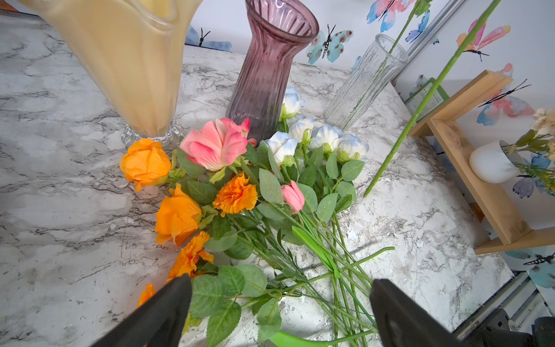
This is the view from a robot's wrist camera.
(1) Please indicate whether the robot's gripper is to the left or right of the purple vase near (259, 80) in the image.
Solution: right
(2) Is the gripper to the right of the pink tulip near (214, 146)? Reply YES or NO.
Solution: YES
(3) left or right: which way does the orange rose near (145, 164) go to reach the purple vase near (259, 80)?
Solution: right
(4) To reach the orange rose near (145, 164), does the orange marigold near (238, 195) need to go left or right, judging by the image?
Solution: left
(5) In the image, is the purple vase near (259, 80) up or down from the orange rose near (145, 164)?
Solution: up
